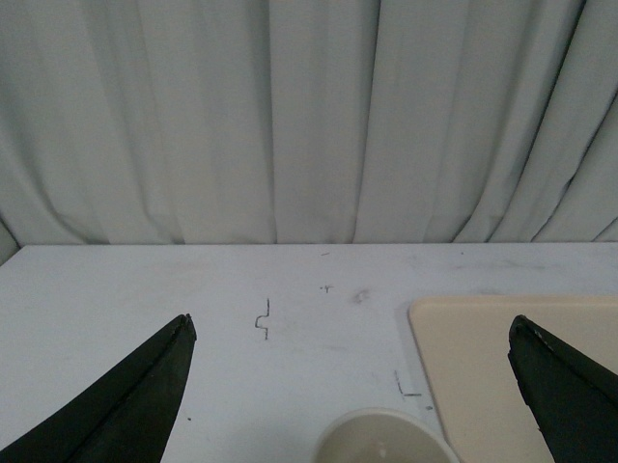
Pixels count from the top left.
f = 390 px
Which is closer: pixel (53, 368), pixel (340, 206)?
pixel (53, 368)
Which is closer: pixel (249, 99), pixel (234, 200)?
pixel (249, 99)
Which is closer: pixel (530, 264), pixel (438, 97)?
pixel (438, 97)
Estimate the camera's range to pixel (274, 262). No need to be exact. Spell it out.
twenty-two inches
